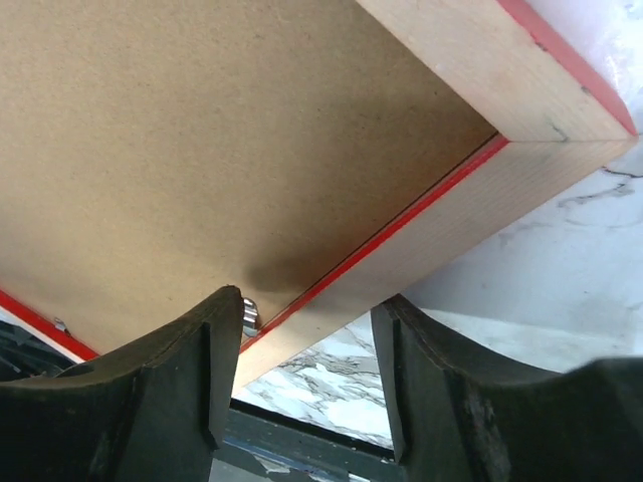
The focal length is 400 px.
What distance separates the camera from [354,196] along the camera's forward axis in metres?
0.117

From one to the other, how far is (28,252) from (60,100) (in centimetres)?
13.1

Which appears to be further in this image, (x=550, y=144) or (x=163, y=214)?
(x=163, y=214)

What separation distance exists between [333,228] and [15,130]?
0.442 ft

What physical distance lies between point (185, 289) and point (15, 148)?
0.091 m

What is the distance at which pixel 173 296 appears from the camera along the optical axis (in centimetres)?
19.7

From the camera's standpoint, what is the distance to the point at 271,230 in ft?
0.455

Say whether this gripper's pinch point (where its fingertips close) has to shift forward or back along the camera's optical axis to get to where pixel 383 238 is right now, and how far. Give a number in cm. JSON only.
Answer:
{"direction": "back", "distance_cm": 3.6}

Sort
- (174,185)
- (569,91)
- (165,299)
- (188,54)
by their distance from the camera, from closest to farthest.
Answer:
(569,91) → (188,54) → (174,185) → (165,299)

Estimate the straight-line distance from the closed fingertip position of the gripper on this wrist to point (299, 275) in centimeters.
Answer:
0.8

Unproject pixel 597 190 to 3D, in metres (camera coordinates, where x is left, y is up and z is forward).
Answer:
(-0.068, 0.013, 0.097)

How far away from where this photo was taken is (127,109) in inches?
4.98

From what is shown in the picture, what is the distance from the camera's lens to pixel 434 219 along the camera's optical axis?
0.327 ft

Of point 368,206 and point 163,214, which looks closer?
point 368,206

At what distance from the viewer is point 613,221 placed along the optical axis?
3.96 inches

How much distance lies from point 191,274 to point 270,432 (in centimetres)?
17.4

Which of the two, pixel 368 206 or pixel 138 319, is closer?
pixel 368 206

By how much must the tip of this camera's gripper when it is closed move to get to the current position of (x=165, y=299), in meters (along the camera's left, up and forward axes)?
(0.076, -0.009, 0.053)

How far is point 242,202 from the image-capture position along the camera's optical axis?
0.135 metres

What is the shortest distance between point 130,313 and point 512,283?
0.666 feet

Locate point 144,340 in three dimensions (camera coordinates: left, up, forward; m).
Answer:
(0.042, -0.023, 0.091)

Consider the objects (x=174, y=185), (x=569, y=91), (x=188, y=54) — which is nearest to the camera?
(x=569, y=91)

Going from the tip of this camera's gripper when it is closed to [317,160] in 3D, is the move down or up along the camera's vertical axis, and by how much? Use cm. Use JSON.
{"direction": "up", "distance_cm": 4.3}

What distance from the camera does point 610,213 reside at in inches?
3.92

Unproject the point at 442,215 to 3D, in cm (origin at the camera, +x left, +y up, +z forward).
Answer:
(-2.9, 0.7, 9.8)

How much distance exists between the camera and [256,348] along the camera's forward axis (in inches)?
7.01

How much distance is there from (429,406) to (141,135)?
0.393 feet
